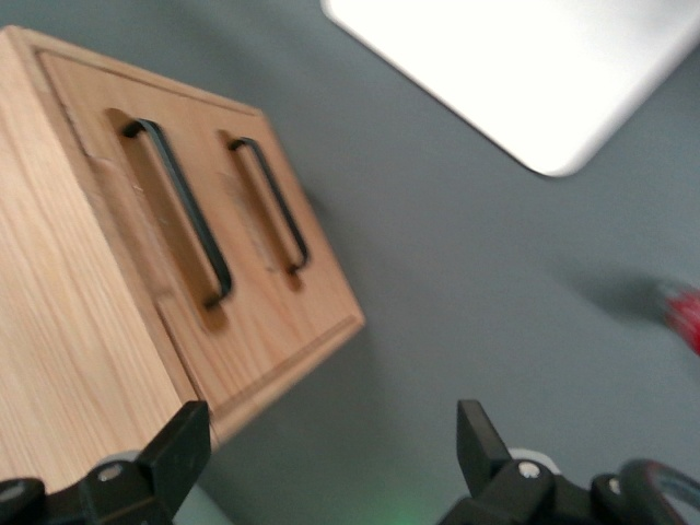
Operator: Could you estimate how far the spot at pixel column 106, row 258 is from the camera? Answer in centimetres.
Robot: about 27.9 centimetres
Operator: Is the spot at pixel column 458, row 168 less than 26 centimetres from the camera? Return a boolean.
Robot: false
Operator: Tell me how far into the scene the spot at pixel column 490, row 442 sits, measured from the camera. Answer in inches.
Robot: about 4.3 inches
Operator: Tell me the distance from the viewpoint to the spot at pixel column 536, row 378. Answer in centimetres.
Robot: about 53.2 centimetres
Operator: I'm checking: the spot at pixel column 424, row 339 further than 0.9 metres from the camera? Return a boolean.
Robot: false
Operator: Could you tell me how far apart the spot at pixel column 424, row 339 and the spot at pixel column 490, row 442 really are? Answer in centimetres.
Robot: about 47.3 centimetres
